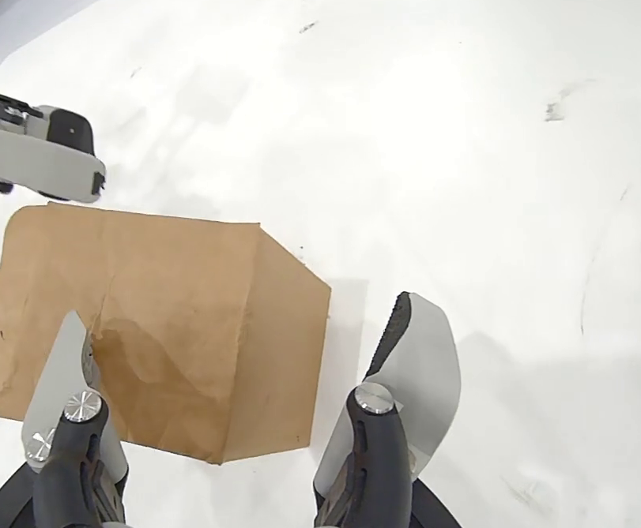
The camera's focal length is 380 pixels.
Q: Estimate, in the real 3D scene, the distance from the point at 462,401 to the point at 42,5. I need it in centimeters. Roughly is fine.
A: 318 cm.
Q: How far off is the point at 356,192 from whoever took this picture? I need it in centimeters. Roughly is fine.
A: 22 cm.
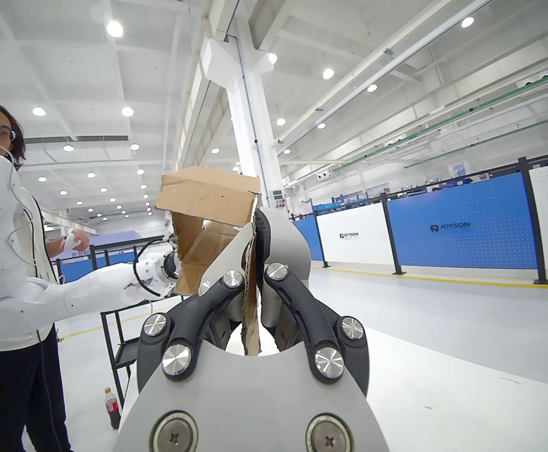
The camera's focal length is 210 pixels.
Q: Estimate, in the real 3D scene, the distance from the point at 384,222 to the point at 383,220. I need it in centimeters. Roughly is fine.
A: 4 cm.
Q: How far off is the point at 383,220 from whoever took this picture? I need it in centimeters. Roughly is fine.
A: 302 cm.
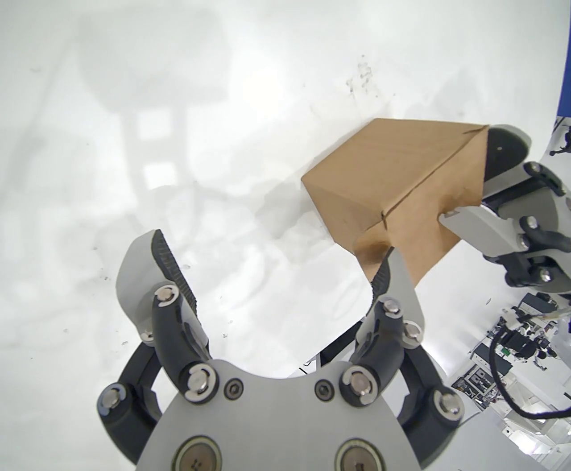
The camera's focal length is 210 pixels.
Q: Estimate, in the real 3D scene, the distance from the point at 149,175 to the carton at 402,178. I need it in centimeters. Roughly is fine.
A: 14 cm.
Q: How far off is the carton at 402,178 from whoever took this picture? I need it in centimeters. Roughly is fine.
A: 11 cm.
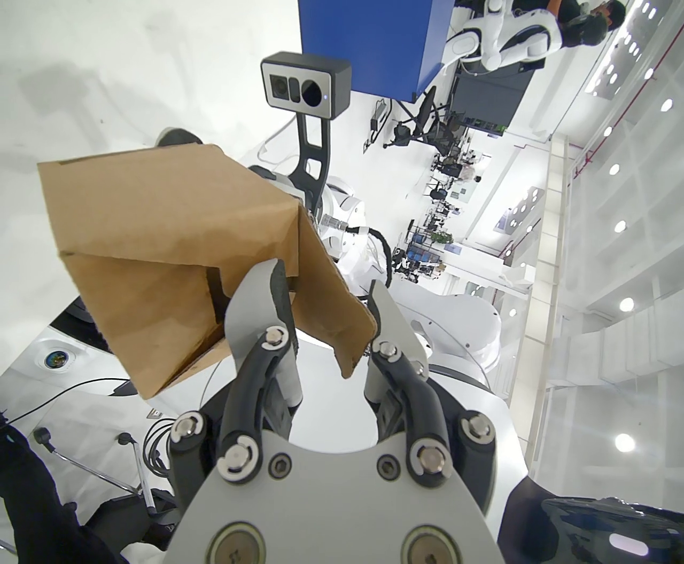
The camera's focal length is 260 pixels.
Q: Estimate, in the real 3D scene, the distance from the point at 223,282 to the carton at 161,224. I need it in centimeters. Roughly is fine.
A: 3 cm.
Q: How far off is the carton at 161,224 from whoever took this picture? I need it in centimeters. Roughly is fine.
A: 9 cm.
